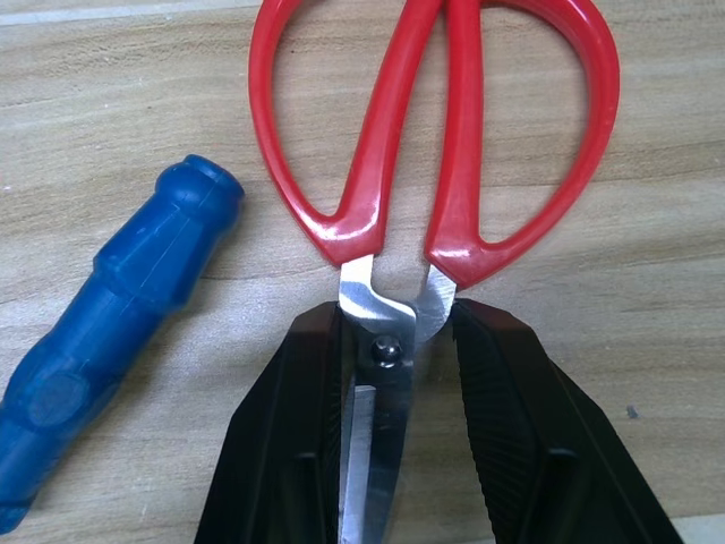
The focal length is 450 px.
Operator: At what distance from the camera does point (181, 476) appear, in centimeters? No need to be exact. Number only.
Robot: 10
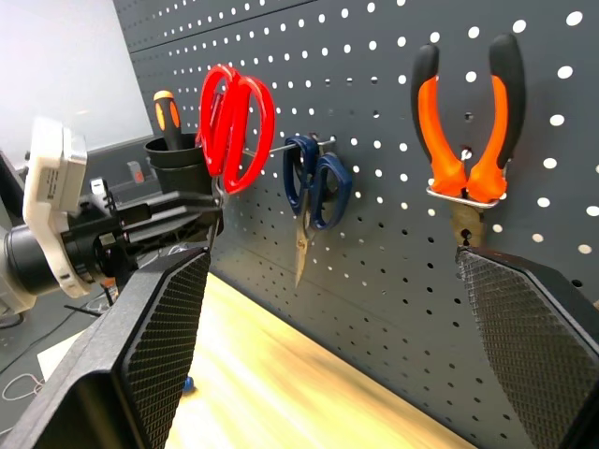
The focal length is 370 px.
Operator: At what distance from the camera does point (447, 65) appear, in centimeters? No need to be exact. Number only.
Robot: 22
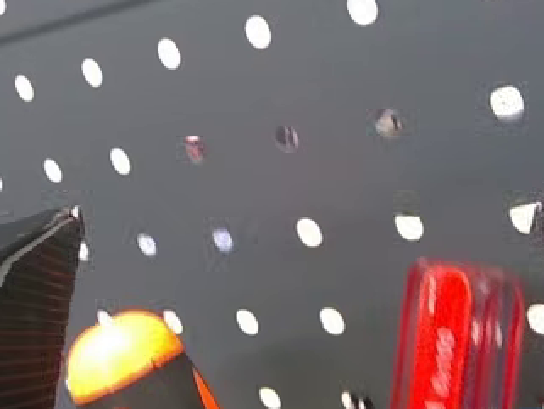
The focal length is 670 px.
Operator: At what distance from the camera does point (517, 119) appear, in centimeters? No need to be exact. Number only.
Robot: 15
